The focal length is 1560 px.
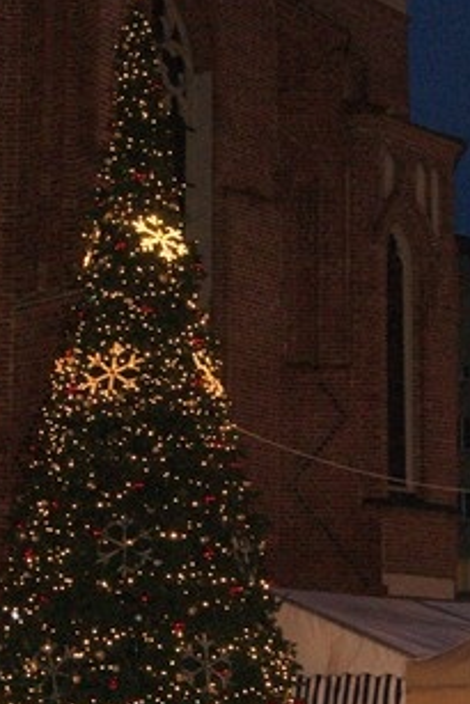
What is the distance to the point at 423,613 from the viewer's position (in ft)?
62.6

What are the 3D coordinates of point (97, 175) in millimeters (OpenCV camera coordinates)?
(-1502, -1916, 17127)

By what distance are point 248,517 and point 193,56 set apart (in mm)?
9077

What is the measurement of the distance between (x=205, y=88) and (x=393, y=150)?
142 inches

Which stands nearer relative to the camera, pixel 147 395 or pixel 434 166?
pixel 147 395

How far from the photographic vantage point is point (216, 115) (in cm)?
2140

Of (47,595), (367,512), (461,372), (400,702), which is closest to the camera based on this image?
(47,595)

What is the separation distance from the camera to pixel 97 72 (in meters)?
18.2

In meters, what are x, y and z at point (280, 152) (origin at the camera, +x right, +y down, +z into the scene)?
(0.64, -2.79, 22.20)

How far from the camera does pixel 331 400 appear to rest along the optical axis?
21.4m

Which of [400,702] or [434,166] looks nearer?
[400,702]

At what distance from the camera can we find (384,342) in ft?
73.7

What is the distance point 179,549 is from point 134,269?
2.82 meters

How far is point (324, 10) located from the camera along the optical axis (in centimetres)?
2339

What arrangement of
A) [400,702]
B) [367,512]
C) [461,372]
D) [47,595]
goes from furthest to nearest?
[461,372] → [367,512] → [400,702] → [47,595]

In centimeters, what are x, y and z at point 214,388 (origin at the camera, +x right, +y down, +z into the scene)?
(-20, 35, 1484)

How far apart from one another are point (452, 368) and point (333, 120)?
4387 mm

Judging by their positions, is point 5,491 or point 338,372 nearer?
point 5,491

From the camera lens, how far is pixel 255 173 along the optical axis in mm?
21591

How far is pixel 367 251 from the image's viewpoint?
2247 cm

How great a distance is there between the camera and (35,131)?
1877 centimetres

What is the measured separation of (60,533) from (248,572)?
177 centimetres

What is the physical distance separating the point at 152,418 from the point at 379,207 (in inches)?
382
